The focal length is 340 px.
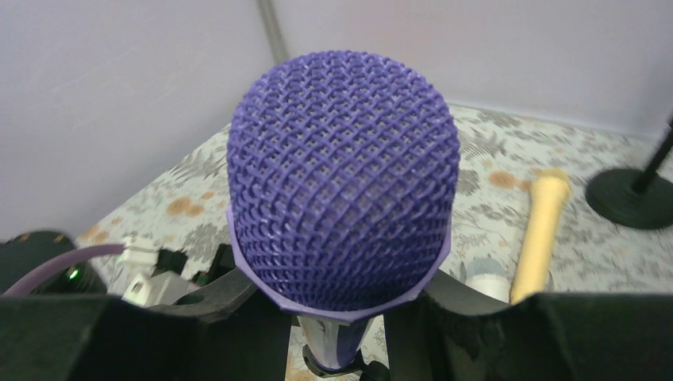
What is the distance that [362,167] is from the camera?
63 millimetres

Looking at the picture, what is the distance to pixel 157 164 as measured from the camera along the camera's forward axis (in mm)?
742

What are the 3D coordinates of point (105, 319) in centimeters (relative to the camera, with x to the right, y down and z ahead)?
(-2.3, 1.2, 3.3)

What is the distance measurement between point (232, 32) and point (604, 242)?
81.6 centimetres

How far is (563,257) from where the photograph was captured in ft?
1.430

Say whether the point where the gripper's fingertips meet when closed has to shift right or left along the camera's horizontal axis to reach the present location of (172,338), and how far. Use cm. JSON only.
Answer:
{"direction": "left", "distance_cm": 2.1}

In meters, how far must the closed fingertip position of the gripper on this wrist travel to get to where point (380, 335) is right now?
0.297

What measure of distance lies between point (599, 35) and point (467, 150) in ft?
0.840

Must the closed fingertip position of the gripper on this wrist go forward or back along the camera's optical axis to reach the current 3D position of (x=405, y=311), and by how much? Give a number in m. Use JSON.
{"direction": "back", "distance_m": 0.066}

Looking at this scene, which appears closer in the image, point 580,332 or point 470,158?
point 580,332

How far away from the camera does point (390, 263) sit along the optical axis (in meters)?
0.067

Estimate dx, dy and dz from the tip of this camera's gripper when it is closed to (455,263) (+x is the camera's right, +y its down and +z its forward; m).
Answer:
(0.154, 0.072, 0.305)

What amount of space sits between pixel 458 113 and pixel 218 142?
0.512 metres

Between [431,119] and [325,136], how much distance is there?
21 millimetres

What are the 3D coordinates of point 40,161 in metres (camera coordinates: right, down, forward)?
(-0.502, -0.056, 0.569)

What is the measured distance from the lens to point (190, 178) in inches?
26.65

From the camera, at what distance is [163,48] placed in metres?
0.674

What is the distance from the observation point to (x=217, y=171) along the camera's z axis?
679mm

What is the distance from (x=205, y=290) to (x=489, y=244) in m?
0.453

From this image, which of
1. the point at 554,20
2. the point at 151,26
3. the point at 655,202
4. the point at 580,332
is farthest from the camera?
the point at 151,26

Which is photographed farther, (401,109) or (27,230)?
(27,230)

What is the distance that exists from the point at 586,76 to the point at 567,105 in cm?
5.9

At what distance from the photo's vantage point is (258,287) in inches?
3.20

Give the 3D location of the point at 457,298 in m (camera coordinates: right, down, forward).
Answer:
(0.025, 0.022, 0.073)

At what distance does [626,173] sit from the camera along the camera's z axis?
0.488 m

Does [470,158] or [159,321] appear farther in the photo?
[470,158]

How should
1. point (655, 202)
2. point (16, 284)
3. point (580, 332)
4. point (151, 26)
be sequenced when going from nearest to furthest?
1. point (580, 332)
2. point (16, 284)
3. point (655, 202)
4. point (151, 26)
